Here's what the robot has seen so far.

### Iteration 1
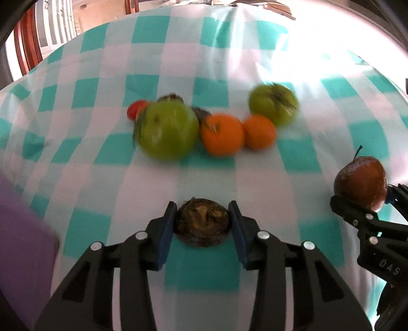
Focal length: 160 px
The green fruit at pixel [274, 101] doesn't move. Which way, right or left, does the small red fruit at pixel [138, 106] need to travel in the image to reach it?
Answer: Right

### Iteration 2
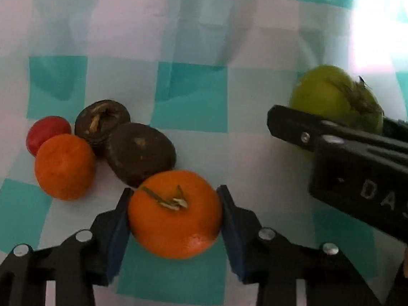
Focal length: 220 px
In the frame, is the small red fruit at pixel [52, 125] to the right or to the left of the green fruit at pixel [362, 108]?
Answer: Left
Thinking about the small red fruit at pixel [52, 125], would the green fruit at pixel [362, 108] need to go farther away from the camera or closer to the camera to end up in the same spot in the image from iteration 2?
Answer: Farther
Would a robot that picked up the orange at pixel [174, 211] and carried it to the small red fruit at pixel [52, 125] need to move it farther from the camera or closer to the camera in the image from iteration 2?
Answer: Farther
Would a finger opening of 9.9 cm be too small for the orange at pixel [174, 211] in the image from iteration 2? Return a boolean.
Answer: False
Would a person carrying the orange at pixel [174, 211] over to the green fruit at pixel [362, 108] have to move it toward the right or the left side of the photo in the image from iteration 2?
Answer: Right
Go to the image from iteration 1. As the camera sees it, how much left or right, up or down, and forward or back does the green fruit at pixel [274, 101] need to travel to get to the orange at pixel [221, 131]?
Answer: Left 6 cm, then down 4 cm, then back 2 cm
